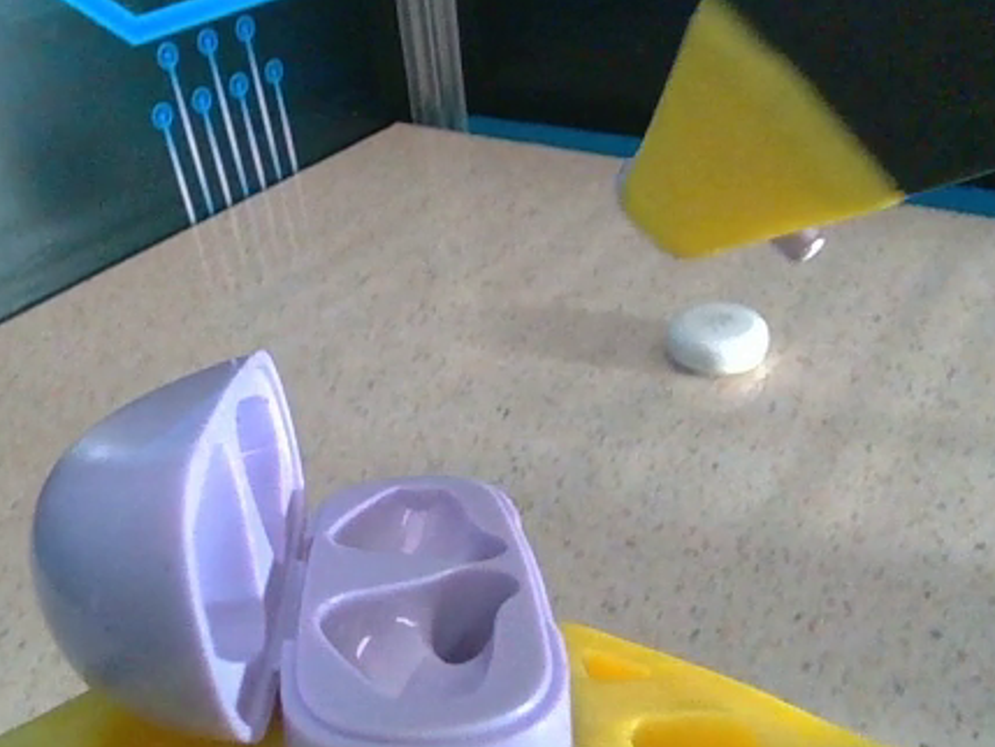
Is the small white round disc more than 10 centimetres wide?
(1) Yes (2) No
2
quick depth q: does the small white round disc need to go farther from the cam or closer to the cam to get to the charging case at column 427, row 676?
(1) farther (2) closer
2
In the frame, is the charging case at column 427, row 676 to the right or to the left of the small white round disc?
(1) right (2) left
2
